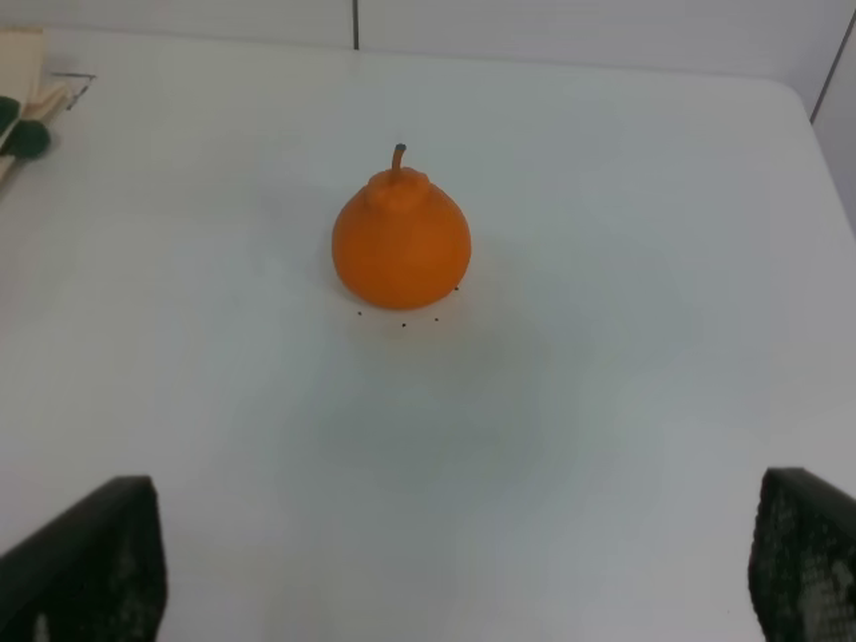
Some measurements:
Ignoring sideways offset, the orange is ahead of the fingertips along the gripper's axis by 346 millimeters.
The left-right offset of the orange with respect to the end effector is 8 millimeters to the left.
